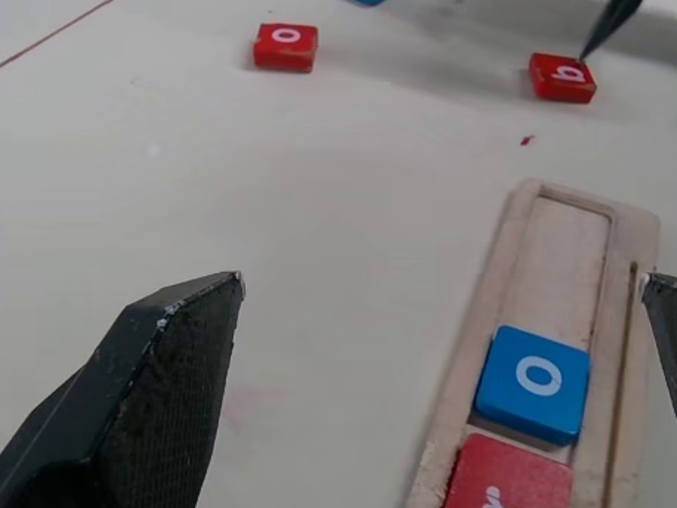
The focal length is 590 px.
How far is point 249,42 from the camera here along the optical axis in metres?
0.316

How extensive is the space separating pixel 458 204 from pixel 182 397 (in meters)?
0.182

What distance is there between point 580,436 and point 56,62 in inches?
11.27

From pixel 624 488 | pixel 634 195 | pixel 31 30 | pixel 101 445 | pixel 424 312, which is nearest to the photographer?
pixel 101 445

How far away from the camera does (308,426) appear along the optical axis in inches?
6.84

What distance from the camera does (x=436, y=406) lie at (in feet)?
0.593

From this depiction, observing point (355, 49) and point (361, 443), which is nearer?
point (361, 443)

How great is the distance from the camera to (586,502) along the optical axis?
0.157 metres

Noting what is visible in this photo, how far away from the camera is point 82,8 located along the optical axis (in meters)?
0.330

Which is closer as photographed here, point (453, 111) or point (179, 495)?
point (179, 495)

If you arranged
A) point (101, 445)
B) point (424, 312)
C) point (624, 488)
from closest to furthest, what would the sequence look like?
1. point (101, 445)
2. point (624, 488)
3. point (424, 312)

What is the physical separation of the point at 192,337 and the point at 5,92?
250mm

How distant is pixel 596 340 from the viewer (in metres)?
0.193

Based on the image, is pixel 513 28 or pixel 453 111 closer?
pixel 453 111

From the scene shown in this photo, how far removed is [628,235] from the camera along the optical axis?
226 millimetres

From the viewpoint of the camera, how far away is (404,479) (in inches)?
6.52

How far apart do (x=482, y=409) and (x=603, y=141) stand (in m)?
0.164

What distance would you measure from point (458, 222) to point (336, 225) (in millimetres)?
50

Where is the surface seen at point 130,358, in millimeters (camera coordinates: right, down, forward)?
(-24, 12, 71)

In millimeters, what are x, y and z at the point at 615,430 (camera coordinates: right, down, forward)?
(85, 55, 172)

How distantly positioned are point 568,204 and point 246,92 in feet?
0.524

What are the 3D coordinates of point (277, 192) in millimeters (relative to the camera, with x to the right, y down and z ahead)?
(-25, -25, 241)

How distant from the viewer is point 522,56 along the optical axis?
0.322m
